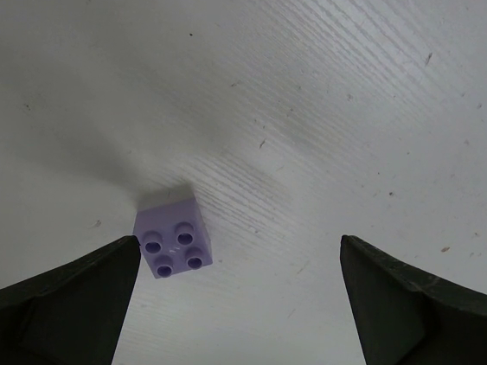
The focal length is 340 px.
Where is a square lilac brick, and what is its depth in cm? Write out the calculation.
Position in the image: (172, 245)
Opposite edges: (163, 206), (181, 270)
Apparent span = √((181 − 163)² + (270 − 206)²) = 66 px
Actual span ≈ 3.4 cm
Depth = focal length × actual span / apparent span = 340 × 3.4 / 66 = 17.5 cm
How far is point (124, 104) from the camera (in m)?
0.147
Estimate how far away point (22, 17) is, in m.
0.125
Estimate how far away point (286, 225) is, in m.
0.195
